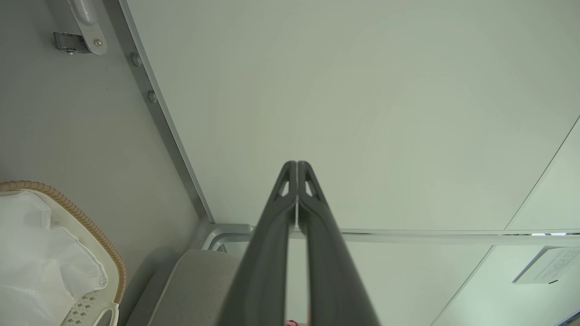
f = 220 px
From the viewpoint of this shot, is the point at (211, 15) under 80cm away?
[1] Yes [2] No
1
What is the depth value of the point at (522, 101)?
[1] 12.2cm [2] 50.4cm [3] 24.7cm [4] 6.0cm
2
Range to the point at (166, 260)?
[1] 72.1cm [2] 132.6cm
1
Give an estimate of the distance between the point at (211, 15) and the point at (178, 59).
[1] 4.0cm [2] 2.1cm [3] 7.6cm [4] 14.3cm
4
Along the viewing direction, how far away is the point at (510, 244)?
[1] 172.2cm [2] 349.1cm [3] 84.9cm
3
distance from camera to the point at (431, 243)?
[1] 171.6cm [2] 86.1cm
2
